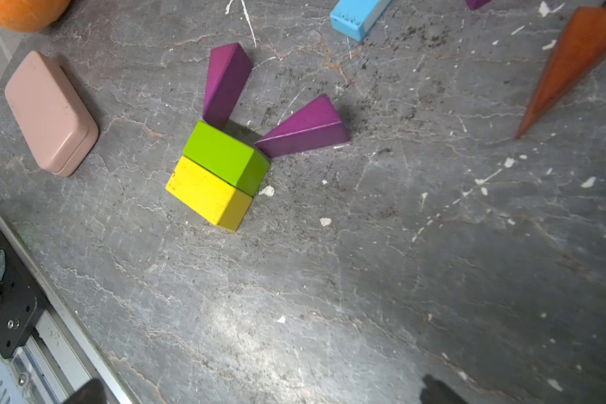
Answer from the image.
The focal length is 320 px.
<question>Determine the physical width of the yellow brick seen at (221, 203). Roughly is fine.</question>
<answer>3 cm.</answer>
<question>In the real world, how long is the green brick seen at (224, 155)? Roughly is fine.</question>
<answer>7 cm.</answer>
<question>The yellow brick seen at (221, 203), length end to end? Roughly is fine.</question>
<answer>6 cm.</answer>
